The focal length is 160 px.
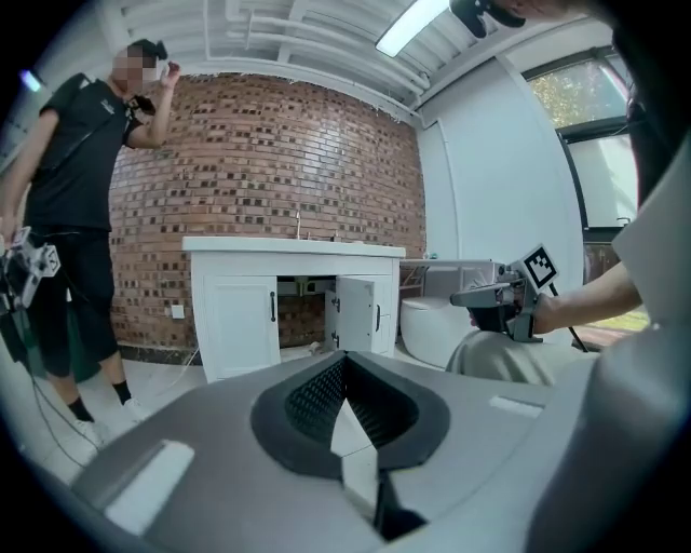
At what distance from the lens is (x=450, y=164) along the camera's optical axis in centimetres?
132.1

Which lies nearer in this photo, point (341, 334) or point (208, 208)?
point (341, 334)

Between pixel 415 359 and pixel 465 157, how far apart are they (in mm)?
1927

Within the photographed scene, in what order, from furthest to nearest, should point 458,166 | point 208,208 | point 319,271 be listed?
point 458,166, point 208,208, point 319,271

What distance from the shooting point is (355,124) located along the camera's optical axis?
1.263 m

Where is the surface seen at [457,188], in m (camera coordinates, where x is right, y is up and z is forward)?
(1.106, 0.848, 1.320)

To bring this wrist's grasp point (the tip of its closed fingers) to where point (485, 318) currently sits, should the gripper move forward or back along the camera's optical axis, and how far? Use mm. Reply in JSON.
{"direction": "forward", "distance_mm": 137}

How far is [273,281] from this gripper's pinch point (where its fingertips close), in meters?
0.601

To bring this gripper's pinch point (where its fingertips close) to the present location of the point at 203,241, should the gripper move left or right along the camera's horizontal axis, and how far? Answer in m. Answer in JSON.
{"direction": "left", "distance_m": 0.516}

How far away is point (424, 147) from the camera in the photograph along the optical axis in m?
1.573

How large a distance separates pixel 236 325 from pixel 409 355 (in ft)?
4.047

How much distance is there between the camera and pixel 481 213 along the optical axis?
1151mm

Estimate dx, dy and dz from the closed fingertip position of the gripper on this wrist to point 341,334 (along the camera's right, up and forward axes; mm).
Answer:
(-25, -224, 613)

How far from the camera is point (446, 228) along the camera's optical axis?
4.876 feet

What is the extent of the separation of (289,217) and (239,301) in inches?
28.35

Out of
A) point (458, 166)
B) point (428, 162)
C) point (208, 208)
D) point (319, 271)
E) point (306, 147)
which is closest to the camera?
point (319, 271)

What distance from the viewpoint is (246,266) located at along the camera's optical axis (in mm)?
581

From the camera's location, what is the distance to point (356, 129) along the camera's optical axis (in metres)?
1.271

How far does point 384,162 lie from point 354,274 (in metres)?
1.343

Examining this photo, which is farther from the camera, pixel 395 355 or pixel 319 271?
pixel 395 355

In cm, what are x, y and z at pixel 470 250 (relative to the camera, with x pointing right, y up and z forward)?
(114.3, 22.0, 127.4)

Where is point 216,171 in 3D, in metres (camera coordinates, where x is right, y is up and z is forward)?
(-0.879, 0.703, 0.830)

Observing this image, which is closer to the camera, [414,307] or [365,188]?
[414,307]

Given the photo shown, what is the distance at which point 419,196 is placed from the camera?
1656 millimetres

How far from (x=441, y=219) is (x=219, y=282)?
6.225ft

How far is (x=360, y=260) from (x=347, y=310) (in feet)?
0.841

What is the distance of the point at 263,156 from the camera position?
960mm
